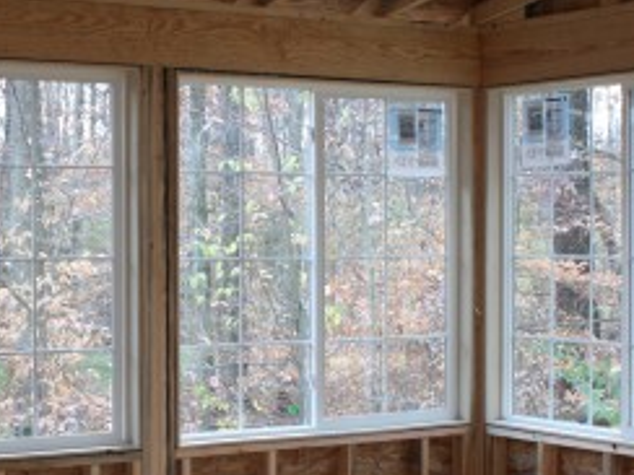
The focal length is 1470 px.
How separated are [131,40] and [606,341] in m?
2.66

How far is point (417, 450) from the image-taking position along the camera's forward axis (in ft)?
24.7

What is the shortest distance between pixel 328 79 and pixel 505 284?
1417 mm

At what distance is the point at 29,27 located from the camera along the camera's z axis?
6598 millimetres

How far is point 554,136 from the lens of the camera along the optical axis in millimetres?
7305

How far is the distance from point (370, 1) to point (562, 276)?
1.67 metres

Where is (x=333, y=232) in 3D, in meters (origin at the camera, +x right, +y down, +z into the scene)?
(0.09, -0.03, 7.30)

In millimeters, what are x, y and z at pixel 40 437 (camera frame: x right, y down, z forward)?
(-1246, 904, 6697)

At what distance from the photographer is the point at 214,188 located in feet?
23.2

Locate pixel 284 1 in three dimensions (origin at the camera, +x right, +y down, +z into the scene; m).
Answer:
(-0.15, -1.13, 7.08)

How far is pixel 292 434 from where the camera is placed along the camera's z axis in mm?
7136

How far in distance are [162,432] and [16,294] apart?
3.05 feet

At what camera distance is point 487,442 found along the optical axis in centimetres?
765

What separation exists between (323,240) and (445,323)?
88cm

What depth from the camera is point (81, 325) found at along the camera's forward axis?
6.77 m

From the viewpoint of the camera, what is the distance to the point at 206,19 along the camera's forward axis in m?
6.98

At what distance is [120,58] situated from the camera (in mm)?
6786

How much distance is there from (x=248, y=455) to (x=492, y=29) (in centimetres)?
251
